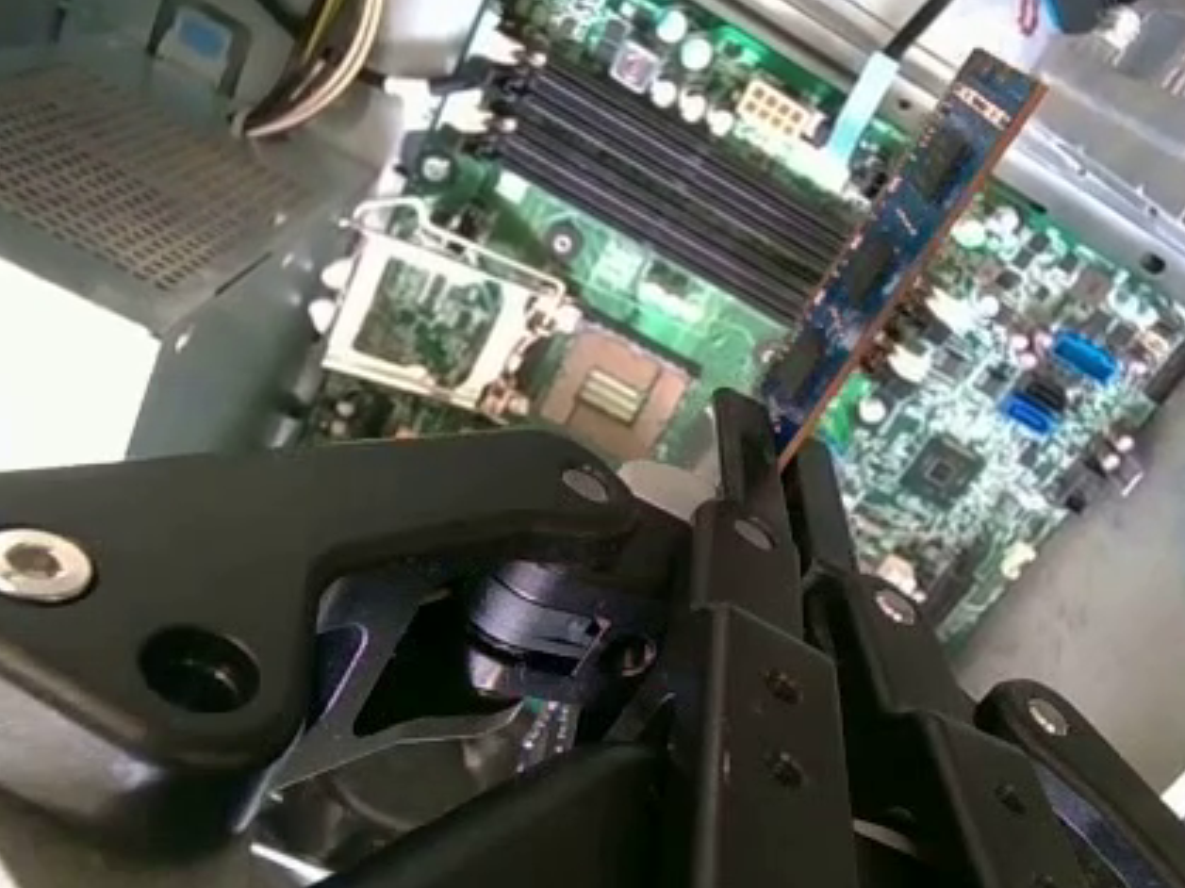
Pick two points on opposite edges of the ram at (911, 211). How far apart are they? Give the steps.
Actual size: about 5.7 cm
Endpoints: (773, 411), (1010, 70)
Size in pixels = sqrt((1010 - 773)^2 + (411 - 70)^2) = 415 px
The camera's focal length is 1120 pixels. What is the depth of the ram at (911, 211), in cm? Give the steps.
Distance = focal length * actual size / size in pixels = 1120 * 5.7 / 415 = 15.4 cm
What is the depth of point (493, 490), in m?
0.107
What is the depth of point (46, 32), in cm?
31.4
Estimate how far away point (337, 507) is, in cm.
9.1
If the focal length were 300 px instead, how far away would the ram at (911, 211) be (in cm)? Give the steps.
Distance = focal length * actual size / size in pixels = 300 * 5.7 / 415 = 4.1 cm
